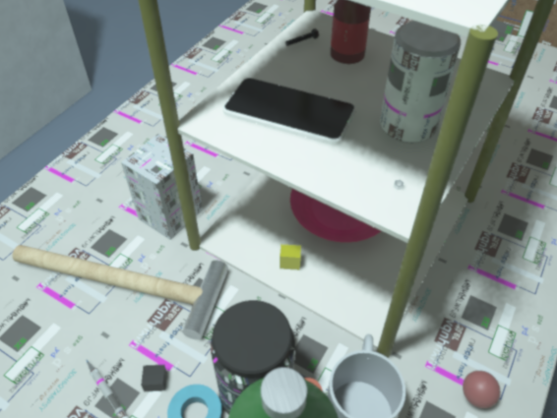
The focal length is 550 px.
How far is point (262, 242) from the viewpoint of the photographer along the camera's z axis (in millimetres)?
821

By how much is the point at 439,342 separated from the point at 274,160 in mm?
336

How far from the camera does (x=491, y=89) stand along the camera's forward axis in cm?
68.4

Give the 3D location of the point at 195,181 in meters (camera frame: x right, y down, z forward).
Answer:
(-0.123, -0.041, 0.811)

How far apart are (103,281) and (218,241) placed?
6.74 inches

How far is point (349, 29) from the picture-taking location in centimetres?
67.9

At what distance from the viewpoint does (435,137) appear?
62.8cm

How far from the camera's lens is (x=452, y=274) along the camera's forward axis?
0.792 meters

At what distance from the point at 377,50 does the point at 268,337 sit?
1.352ft

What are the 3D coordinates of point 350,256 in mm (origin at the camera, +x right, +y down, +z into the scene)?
(105, 69, 805)

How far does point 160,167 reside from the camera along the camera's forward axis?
75.2 centimetres

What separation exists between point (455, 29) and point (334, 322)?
46.3 centimetres

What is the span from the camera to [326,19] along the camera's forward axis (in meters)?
0.789

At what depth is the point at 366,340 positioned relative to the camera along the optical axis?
0.649m

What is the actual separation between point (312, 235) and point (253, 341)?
0.289 m

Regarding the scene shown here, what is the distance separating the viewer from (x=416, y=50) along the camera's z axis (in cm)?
53.1

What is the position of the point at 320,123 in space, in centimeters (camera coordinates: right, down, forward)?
(4.8, -9.9, 63.1)
